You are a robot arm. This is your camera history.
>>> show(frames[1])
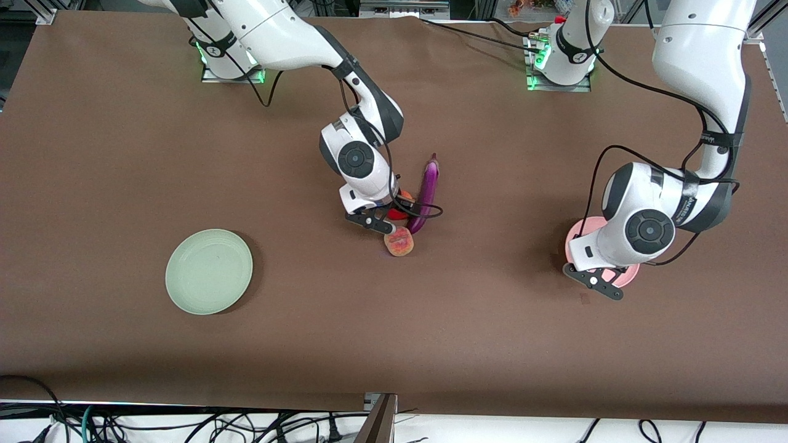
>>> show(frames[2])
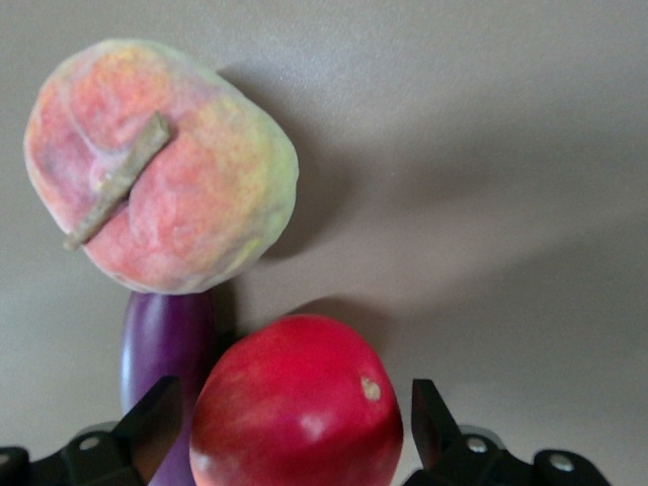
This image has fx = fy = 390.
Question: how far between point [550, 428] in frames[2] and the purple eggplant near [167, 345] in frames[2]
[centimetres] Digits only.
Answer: 16.9

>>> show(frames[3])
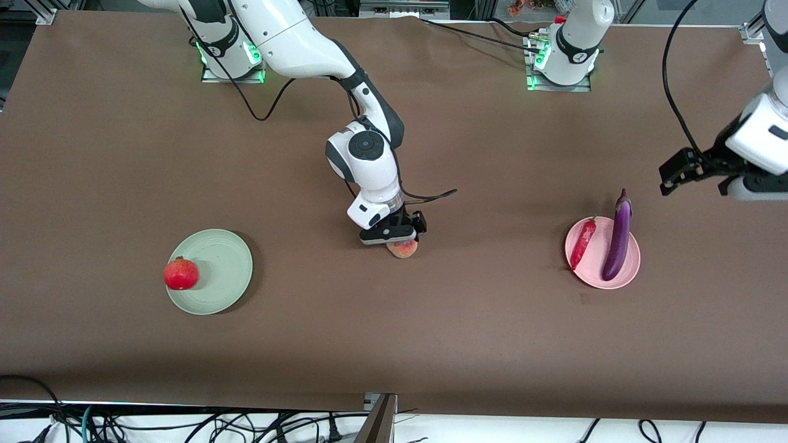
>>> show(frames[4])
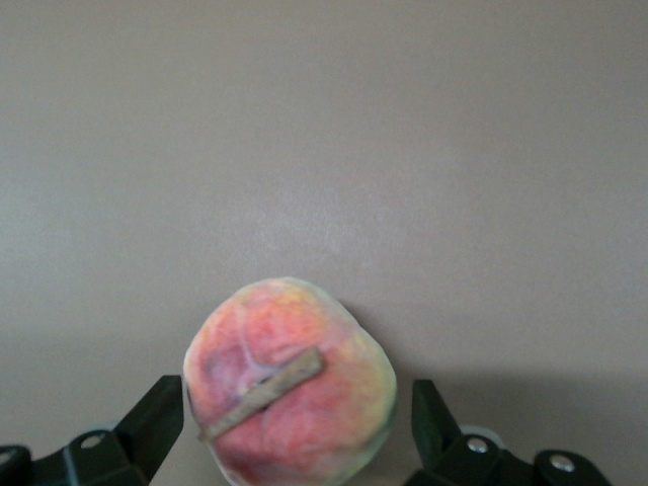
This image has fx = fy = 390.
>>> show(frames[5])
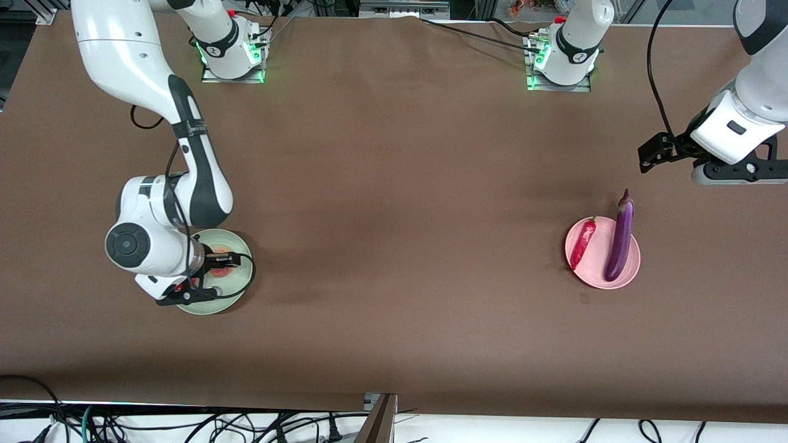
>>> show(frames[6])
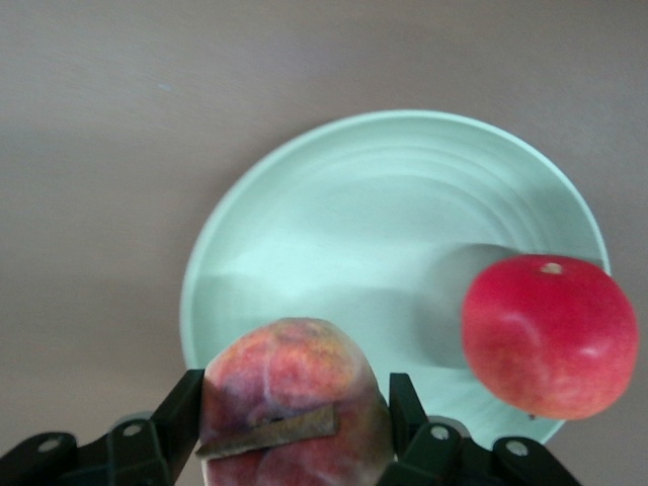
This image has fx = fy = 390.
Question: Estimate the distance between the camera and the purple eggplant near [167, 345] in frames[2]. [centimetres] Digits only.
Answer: 15.5

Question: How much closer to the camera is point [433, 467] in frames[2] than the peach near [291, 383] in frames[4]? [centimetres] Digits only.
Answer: 3.4

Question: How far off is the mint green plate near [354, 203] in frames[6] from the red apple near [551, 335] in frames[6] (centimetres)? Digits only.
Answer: 11.1

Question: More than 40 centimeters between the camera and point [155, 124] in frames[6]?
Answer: nope

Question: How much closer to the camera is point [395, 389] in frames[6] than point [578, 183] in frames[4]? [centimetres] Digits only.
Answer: 4.4

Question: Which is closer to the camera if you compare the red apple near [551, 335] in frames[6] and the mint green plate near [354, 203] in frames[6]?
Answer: red apple

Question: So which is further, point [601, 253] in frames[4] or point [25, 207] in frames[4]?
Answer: point [25, 207] in frames[4]

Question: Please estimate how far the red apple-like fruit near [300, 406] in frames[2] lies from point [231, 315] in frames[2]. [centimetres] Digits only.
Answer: 7.7

